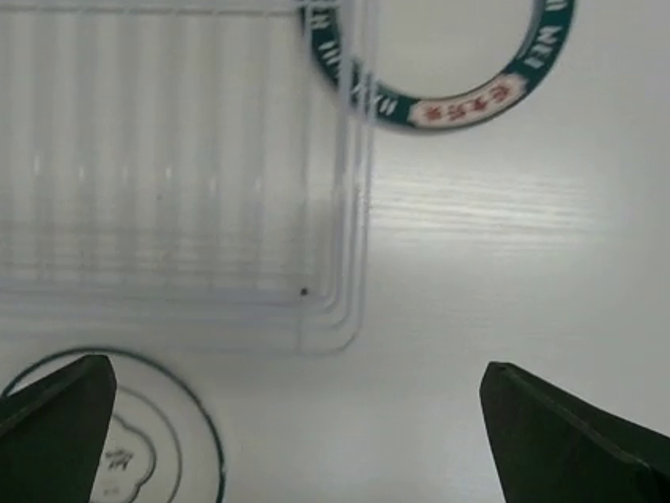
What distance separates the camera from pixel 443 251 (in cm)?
43.9

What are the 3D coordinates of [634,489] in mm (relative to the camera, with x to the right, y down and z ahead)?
(39, 31, 81)

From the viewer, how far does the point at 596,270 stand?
441 mm

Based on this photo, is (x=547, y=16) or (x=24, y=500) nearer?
(x=24, y=500)

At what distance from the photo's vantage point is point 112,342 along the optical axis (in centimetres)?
44.1

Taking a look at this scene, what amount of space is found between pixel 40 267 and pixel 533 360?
36.1cm

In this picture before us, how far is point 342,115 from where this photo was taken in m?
0.433

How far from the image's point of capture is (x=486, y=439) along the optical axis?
448 millimetres

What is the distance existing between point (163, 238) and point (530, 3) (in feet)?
0.980

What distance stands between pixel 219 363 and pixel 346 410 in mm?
98

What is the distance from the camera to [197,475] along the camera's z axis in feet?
1.466

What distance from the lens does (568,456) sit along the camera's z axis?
10.1 centimetres

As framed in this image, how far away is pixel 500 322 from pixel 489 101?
15.3cm

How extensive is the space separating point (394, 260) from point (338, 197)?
2.34 inches

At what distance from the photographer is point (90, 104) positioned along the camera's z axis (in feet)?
1.418

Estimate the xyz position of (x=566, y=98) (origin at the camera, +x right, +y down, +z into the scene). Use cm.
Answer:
(15.7, -10.4, 43.4)

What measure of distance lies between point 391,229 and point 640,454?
353 millimetres

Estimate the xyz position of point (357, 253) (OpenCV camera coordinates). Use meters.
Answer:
(0.015, 0.001, 0.439)

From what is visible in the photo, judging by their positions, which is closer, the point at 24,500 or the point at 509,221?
the point at 24,500

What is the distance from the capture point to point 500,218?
43.9cm

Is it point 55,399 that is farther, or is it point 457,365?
point 457,365
